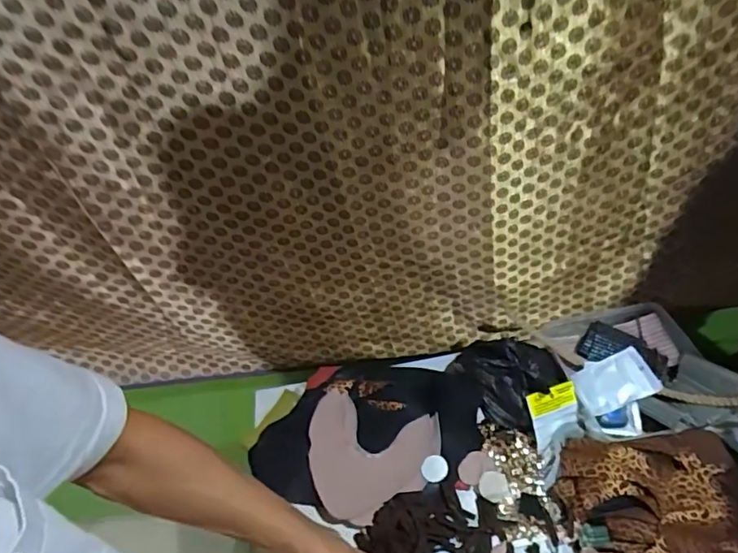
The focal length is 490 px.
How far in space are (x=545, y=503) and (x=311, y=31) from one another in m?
0.603

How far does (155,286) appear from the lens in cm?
68.0

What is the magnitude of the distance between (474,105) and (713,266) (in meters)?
0.540

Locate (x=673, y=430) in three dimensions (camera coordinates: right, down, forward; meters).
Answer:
(0.384, 0.195, 0.619)

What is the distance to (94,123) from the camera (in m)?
0.510

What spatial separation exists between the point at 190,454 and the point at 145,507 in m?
0.057

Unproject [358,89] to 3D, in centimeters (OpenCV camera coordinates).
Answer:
(-1.1, -19.0, 50.2)

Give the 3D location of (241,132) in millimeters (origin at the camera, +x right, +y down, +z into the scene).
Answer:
(-138, -156, 535)

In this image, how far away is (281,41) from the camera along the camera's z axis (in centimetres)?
46.3

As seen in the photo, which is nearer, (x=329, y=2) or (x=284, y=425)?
(x=329, y=2)

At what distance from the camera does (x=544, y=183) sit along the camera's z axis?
23.75 inches

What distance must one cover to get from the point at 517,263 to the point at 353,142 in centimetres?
30.6

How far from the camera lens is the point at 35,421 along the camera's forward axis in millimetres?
288

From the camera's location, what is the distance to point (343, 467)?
2.172ft

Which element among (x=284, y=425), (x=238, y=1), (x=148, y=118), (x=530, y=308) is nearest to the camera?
(x=238, y=1)

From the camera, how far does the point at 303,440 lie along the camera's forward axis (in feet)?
2.262

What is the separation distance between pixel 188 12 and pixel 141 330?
496 mm

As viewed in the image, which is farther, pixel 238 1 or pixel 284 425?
pixel 284 425

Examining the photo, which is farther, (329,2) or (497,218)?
(497,218)

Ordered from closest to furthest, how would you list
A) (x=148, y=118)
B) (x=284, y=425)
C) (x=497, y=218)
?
(x=148, y=118) < (x=497, y=218) < (x=284, y=425)

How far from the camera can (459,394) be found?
70.6cm

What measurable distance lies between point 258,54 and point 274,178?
14.5 centimetres

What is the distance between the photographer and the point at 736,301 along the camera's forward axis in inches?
35.31
